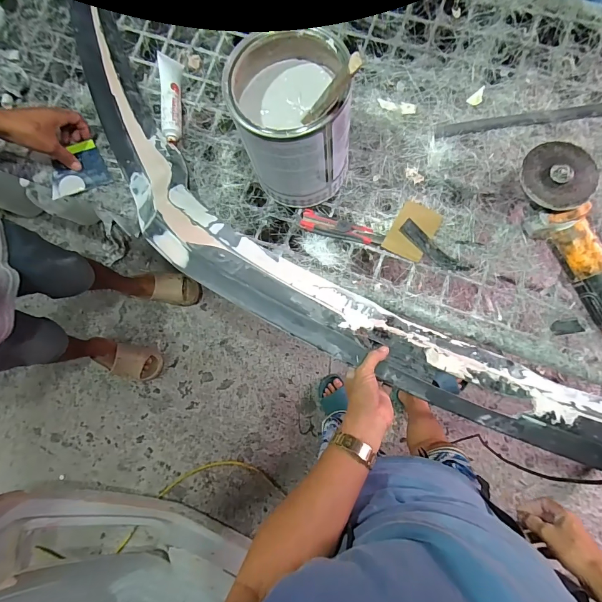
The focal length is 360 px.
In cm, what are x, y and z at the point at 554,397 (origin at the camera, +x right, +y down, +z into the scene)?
(34.8, 13.2, 49.0)

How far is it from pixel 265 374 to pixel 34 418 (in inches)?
37.13

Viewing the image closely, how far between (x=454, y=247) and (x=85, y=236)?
1.435 metres

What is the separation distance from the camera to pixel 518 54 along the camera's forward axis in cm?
62.7

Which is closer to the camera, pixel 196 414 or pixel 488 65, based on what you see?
pixel 488 65

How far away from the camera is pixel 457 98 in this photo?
63.4cm

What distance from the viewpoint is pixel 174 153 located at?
2.184ft

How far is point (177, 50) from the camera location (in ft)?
2.341

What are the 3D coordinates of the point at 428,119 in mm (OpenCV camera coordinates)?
(226, -323, 635)

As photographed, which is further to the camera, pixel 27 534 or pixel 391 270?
pixel 27 534

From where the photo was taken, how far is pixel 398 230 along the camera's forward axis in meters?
0.597

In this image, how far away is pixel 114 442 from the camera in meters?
1.366

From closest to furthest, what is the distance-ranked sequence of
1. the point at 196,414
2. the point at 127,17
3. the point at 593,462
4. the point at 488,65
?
1. the point at 593,462
2. the point at 488,65
3. the point at 127,17
4. the point at 196,414

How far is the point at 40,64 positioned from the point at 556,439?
1.151 metres

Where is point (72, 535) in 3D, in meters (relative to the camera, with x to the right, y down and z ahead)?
(-0.813, 0.835, 1.273)

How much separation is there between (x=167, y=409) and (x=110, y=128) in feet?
3.358

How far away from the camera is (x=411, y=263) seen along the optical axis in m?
0.598

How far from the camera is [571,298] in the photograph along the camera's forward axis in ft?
1.819

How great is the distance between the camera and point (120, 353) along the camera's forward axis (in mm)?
1346

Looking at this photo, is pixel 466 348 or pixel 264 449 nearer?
pixel 466 348

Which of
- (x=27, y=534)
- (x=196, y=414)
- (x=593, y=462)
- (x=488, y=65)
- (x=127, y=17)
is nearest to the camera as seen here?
(x=593, y=462)

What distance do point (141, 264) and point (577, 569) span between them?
151.7 centimetres

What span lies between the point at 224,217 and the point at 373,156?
29.0 centimetres
